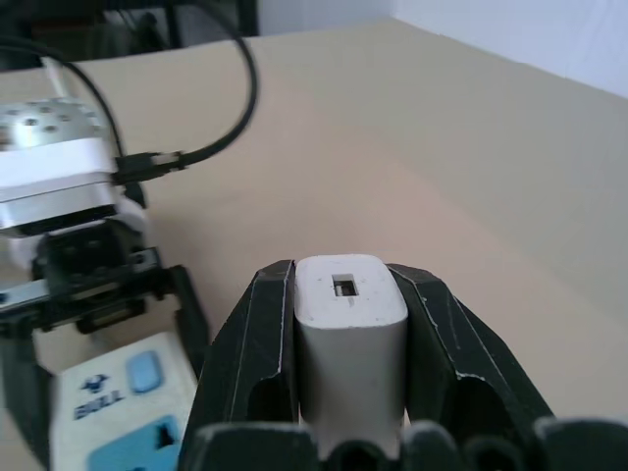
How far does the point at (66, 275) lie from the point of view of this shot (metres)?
0.175 metres
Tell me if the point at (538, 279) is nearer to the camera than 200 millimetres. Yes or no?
no
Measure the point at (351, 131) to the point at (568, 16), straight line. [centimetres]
36.9 centimetres
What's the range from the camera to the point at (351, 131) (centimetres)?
45.3 centimetres
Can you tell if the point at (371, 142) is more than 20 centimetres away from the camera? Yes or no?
yes
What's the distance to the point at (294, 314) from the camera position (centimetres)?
7.2 centimetres
